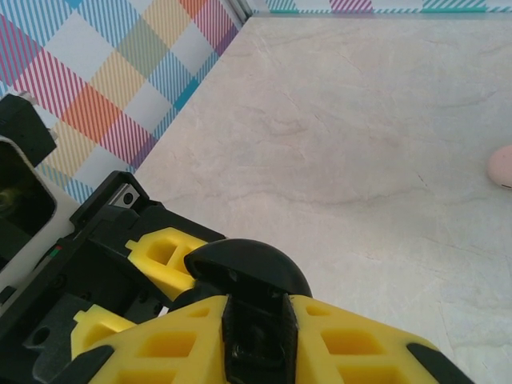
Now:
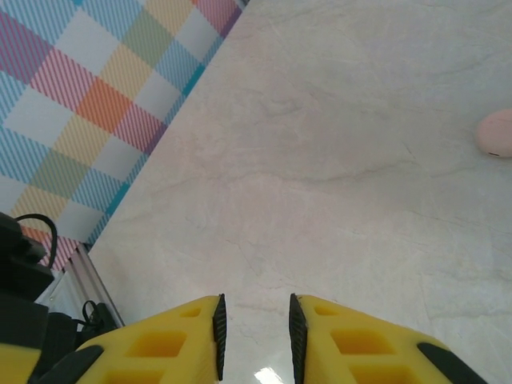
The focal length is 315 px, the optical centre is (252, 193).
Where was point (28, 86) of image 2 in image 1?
[11, 87]
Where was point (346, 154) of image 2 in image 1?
[356, 178]
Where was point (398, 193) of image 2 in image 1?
[412, 219]
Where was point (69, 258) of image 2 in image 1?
hidden
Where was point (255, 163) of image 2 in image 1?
[259, 182]
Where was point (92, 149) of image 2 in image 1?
[75, 158]
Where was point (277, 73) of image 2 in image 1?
[279, 93]
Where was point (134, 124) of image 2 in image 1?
[122, 134]
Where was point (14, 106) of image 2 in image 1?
out of view
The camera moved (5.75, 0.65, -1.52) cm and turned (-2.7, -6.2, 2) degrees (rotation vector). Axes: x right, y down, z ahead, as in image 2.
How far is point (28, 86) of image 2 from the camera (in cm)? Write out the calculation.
In image 1: (11, 87)
Lens distortion: small
Without the rotation = (11, 87) rotated by (2.7, 6.2, -2) degrees = (54, 86)
Shift in x = 54 - 28 = 26 px
Pixels from centre = 54 - 252 = -198 px
Depth = (focal length × move right - pixels from centre × move ahead) / shift = (315 × 5.75 - (-198) × (-1.52)) / 26 = (1811.25 - 300.96) / 26 = 1510.29 / 26 = 58.1 cm
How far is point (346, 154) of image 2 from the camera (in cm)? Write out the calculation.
In image 1: (356, 178)
Lens distortion: small
Without the rotation = (356, 178) rotated by (2.7, 6.2, -2) degrees = (395, 158)
Shift in x = 395 - 346 = 49 px
Pixels from centre = 395 - 252 = 143 px
Depth = (focal length × move right - pixels from centre × move ahead) / shift = (315 × 5.75 - 143 × (-1.52)) / 49 = (1811.25 - (-217.36)) / 49 = 2028.61 / 49 = 41.4 cm
